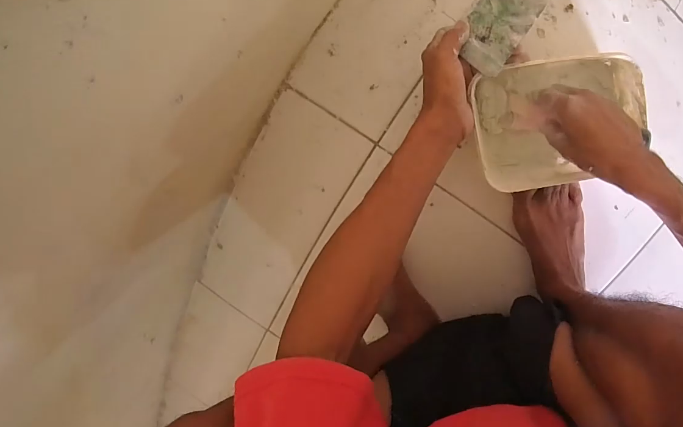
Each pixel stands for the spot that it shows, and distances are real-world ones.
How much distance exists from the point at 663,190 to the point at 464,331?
11.68 inches

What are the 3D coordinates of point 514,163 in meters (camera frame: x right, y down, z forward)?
(0.213, -0.064, 0.431)

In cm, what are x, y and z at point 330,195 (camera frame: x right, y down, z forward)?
(-1.5, -2.5, 53.7)

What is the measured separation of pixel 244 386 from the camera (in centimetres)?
26.8

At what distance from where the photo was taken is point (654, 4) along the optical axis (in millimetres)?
302

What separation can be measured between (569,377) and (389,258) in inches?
7.11

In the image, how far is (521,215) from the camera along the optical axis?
43.4cm

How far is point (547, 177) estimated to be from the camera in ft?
1.237

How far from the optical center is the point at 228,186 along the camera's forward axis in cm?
57.8

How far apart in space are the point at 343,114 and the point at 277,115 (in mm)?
97

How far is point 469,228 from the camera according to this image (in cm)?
49.8

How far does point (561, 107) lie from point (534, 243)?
0.201 m

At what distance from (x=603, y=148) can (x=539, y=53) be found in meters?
0.189

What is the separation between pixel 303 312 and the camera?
29.5cm

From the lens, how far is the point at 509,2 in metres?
0.299

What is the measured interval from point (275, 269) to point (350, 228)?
334mm

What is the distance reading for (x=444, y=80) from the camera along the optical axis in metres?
0.326

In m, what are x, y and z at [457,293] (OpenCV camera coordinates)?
(0.168, 0.118, 0.528)
